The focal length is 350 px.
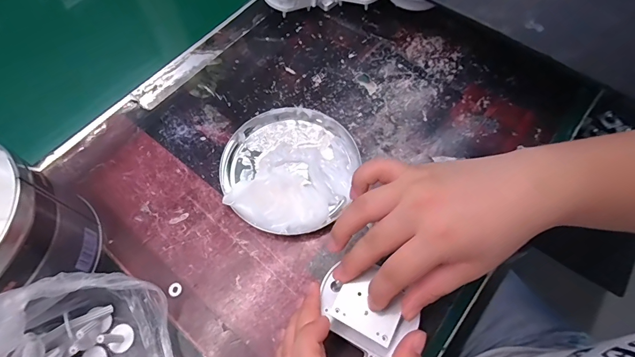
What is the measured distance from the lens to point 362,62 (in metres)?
0.396

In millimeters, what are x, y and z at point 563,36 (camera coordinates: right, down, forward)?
(227, -132, 339)

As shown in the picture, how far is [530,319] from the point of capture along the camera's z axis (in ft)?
1.487

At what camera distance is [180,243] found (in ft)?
0.981

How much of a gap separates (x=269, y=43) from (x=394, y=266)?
306 millimetres

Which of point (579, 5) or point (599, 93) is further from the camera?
point (579, 5)

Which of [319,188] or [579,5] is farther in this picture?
[579,5]

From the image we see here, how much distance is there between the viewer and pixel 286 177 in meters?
0.306

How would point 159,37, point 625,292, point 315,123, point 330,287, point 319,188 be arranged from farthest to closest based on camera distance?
1. point 159,37
2. point 625,292
3. point 315,123
4. point 319,188
5. point 330,287

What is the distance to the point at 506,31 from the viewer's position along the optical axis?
1.120ft

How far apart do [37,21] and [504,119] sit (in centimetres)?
79.8

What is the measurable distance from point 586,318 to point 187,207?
2.846 ft

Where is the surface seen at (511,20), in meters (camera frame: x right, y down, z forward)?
(0.188, -0.154, 0.353)

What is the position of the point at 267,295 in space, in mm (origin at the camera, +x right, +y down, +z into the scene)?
(-41, 95, 284)

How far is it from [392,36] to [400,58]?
37 mm

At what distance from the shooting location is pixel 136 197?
316 mm

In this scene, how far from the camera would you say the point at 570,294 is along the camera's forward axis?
789 millimetres

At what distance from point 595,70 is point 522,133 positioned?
0.073 m

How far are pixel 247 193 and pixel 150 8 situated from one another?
76.9 cm

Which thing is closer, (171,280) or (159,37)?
(171,280)

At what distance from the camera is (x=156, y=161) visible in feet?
1.097

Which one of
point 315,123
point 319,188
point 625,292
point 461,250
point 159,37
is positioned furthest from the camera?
point 159,37

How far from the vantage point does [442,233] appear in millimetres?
206
